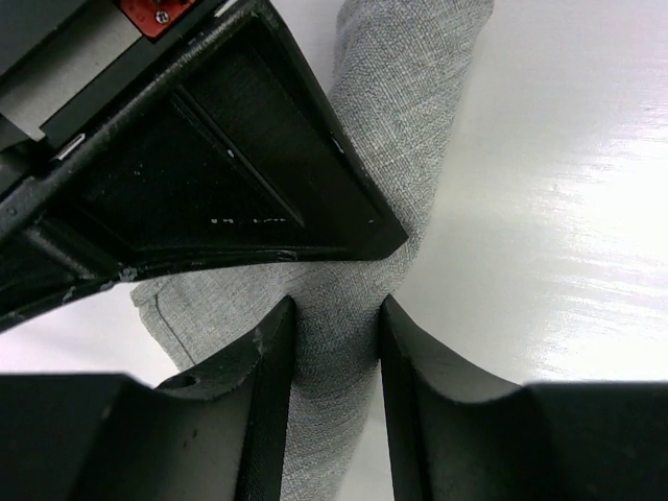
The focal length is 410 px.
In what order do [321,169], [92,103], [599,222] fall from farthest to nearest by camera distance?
[599,222], [321,169], [92,103]

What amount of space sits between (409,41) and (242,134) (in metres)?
0.067

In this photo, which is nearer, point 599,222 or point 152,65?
point 152,65

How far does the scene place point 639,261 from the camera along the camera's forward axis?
122 millimetres

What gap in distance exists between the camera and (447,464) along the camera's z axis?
0.060 m

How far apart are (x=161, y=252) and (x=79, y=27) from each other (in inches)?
1.72

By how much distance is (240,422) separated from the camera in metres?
0.069

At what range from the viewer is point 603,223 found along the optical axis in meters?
0.125

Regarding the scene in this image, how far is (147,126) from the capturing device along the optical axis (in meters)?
0.077

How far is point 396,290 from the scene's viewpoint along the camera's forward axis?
0.487 ft

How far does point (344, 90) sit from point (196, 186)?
0.063 m

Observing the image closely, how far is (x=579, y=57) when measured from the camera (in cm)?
12.6

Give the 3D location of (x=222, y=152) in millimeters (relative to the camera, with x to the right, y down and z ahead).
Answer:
(-25, -21, 86)

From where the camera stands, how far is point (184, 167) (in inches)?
3.29

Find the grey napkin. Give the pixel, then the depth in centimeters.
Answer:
(418, 116), 12.6 centimeters

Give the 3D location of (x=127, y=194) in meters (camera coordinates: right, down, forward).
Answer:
(-0.042, -0.012, 0.081)

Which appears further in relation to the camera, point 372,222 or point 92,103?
point 372,222

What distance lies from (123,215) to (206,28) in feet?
0.130
